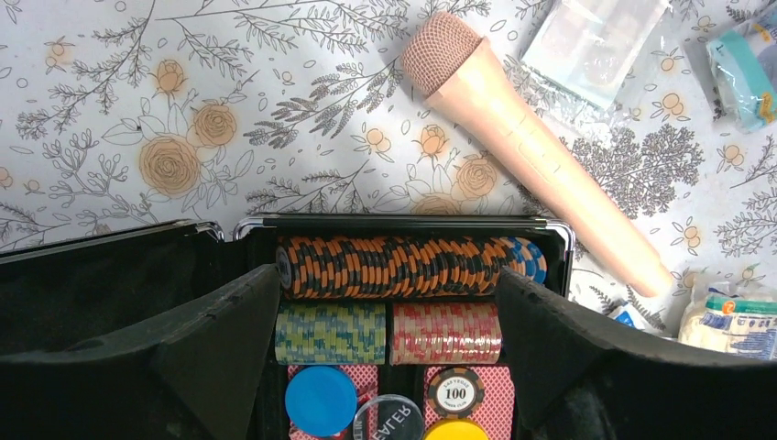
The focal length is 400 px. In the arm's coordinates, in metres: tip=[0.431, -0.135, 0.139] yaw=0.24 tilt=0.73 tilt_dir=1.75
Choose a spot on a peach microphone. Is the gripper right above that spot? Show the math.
Peach microphone: pixel (454, 71)
Going straight down, the gripper lands at: (378, 232)
Gap right in the picture ≈ 0.041 m
Gap up in the picture ≈ 0.091 m
Picture right, in the arm's axes = (cos(yaw), sin(yaw)) = (cos(0.24), sin(0.24)) = (0.971, 0.238)
Picture up, in the arm's axes = (-sin(yaw), cos(yaw)) = (-0.238, 0.971)
Move = gap right × picture right + gap up × picture up = 0.041 × (0.971, 0.238) + 0.091 × (-0.238, 0.971) = (0.018, 0.098) m
Goal = tip + move = (0.431, -0.135) + (0.018, 0.098) = (0.449, -0.037) m
Distance to move = √(0.018² + 0.098²) = 0.100 m
Lined up (within 0.02 m)? 0.100 ≥ 0.02, so no
